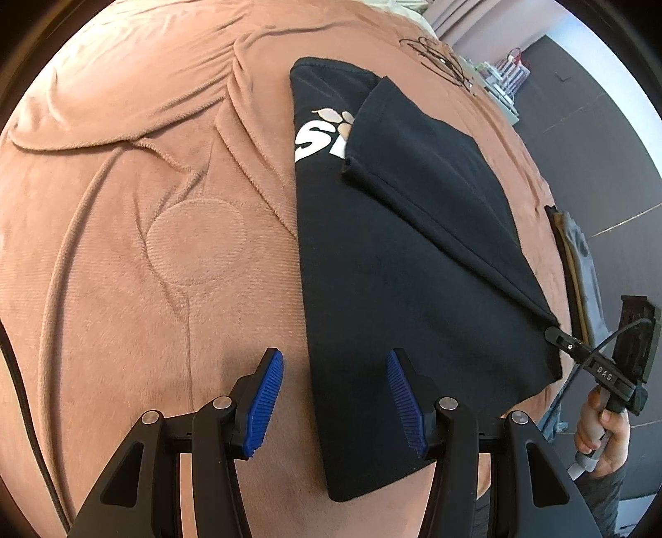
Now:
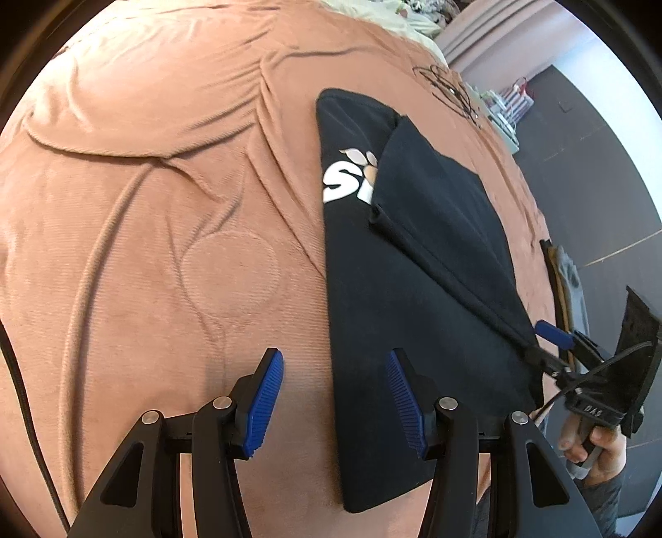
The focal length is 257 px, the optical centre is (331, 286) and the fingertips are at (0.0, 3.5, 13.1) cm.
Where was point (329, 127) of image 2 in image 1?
[302, 92]
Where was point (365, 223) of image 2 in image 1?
[338, 176]
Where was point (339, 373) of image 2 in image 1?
[317, 344]
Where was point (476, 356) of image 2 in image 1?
[478, 323]
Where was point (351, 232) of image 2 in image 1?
[322, 186]
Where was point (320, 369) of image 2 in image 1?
[294, 337]
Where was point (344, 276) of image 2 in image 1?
[317, 234]
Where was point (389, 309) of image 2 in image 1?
[370, 268]
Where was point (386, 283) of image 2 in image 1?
[365, 239]
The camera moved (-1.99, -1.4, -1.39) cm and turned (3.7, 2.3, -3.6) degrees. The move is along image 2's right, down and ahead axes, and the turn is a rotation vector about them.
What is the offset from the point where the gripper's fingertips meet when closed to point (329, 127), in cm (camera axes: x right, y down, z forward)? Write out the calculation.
In image 1: (302, 92)
Lens distortion: too large to triangulate
Depth by eye ~ 18.9 cm
Right of the camera ~ -0.2 cm
Down from the camera ~ -13.6 cm
Offset = (right, down, depth) - fingertips = (-0.2, -13.6, 18.9) - (0.0, 3.5, 13.1) = (-0.2, -17.1, 5.8) cm
Between the fingers? no
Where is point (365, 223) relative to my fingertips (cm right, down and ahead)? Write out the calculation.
In image 1: (338, 176)
Lens distortion: small
Without the rotation = (338, 176) rotated by (-3.7, -2.3, 3.6) degrees = (334, 196)
Shift in x = 334 - 365 = -31 px
Pixels from centre = 334 - 331 = 3 px
Depth = (focal length * move right - pixels from centre * move ahead) / shift = (257 * (-1.99) - 3 * (-1.39)) / (-31) = (-511.43 - (-4.17)) / (-31) = -507.26 / (-31) = 16.4 cm
Right of the camera = (x - centre x) * depth / focal length = (365 - 331) * 16.4 / 257 = 2.2 cm
Down from the camera = (y - centre y) * depth / focal length = (223 - 286) * 16.4 / 257 = -4.0 cm
Offset = (right, down, depth) - fingertips = (2.2, -4.0, 16.4) - (0.0, 3.5, 13.1) = (2.2, -7.5, 3.3) cm
Between the fingers? no
